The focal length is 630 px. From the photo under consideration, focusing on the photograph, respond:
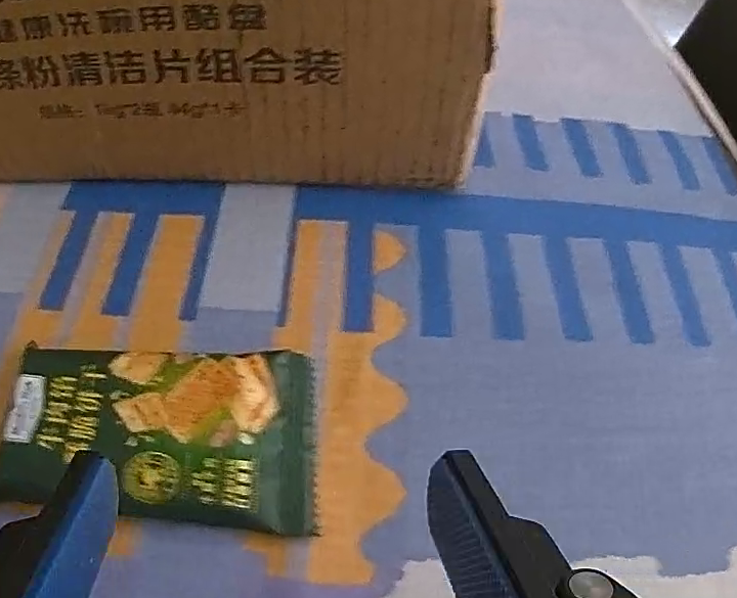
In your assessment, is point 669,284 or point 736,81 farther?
point 736,81

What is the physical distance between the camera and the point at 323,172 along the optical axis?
21.4cm

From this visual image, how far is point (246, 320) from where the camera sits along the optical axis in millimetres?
186

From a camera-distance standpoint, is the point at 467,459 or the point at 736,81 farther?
the point at 736,81

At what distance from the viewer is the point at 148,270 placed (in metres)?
0.20

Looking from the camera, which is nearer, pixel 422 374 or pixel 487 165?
pixel 422 374

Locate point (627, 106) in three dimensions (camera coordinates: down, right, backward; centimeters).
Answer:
(-8.9, 12.5, -27.2)

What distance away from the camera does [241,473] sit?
0.15m

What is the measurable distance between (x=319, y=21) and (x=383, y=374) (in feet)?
0.33

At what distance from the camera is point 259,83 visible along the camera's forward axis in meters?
0.18

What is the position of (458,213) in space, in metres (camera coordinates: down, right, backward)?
(-0.030, 0.032, -0.220)

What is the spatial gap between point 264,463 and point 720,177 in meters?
0.23

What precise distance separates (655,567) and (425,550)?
64 mm

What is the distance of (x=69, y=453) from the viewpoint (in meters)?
0.14

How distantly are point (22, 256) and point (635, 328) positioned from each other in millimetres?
209

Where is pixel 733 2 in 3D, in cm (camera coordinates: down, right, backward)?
(-32.4, 42.4, -56.8)

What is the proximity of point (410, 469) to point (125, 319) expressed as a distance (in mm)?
97

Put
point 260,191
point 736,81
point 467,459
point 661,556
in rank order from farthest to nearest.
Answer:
point 736,81, point 260,191, point 661,556, point 467,459

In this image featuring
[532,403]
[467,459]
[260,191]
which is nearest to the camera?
[467,459]

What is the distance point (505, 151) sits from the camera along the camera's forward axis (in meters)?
0.24

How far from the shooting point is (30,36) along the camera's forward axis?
0.16 metres

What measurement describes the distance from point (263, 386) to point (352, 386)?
0.03 metres

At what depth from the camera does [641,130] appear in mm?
261
